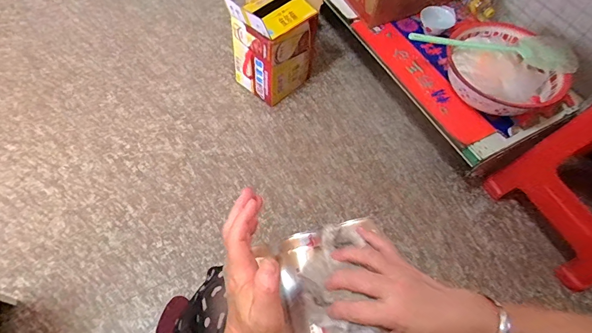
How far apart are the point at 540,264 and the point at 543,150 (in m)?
0.336

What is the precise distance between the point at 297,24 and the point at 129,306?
87.0 centimetres

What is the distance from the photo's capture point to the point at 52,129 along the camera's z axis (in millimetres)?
1127

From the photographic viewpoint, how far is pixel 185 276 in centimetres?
92.6

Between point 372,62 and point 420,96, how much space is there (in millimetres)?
301

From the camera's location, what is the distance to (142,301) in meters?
0.887

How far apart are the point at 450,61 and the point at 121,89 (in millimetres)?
1067

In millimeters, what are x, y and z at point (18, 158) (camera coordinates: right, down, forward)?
(-826, -23, 1070)

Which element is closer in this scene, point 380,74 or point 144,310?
point 144,310

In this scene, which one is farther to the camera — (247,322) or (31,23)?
(31,23)

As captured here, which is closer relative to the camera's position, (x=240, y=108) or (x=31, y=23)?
(x=240, y=108)

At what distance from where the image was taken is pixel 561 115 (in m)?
1.140

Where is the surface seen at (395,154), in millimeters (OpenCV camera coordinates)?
(325, -41, 1170)

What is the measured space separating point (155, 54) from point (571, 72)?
1.382 metres

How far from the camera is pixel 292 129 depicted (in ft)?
3.900

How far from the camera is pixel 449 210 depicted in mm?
1086

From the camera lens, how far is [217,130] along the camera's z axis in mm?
1172

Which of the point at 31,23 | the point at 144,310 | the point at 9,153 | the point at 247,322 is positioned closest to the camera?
the point at 247,322

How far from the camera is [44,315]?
85.9 cm

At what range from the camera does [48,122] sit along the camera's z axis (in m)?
1.139

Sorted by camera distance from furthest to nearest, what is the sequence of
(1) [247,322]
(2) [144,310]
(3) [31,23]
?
(3) [31,23] > (2) [144,310] > (1) [247,322]

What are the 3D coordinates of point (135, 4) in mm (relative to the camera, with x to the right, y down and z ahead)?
(-669, -676, 1501)

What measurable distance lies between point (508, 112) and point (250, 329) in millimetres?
1001
